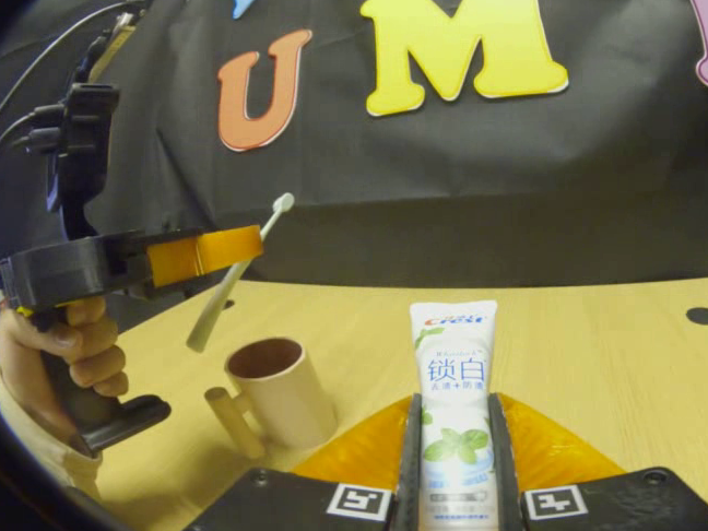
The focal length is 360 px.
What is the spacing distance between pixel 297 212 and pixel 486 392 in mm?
630

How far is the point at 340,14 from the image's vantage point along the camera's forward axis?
567 mm

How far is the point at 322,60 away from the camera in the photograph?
0.610 m

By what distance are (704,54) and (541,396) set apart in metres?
0.587

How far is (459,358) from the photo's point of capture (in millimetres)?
133

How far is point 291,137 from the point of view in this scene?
68.0 centimetres

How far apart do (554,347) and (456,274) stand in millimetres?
257

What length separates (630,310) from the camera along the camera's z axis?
363 mm

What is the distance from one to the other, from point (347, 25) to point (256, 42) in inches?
11.81

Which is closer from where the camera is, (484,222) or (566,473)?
(566,473)

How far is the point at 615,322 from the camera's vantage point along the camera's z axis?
1.148 ft

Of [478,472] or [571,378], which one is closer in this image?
[478,472]

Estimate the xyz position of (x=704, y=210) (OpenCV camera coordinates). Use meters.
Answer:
(0.509, -0.089, 0.316)

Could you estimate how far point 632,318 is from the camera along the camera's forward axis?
34.5 cm

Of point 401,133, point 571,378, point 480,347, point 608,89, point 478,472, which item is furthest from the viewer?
point 401,133

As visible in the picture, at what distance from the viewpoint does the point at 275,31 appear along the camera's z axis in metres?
0.668

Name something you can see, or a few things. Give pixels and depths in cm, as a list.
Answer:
- cup [276,391]: 26.2 cm
- desk [691,389]: 19.5 cm
- toothpaste [455,389]: 12.1 cm

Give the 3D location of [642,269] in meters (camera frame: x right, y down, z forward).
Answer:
(0.447, 0.015, 0.411)
